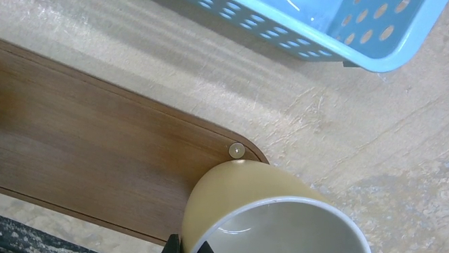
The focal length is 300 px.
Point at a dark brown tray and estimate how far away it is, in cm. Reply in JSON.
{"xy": [61, 140], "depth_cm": 20.3}
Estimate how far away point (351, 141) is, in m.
0.241
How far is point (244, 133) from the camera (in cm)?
23.4
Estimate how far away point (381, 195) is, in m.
0.257
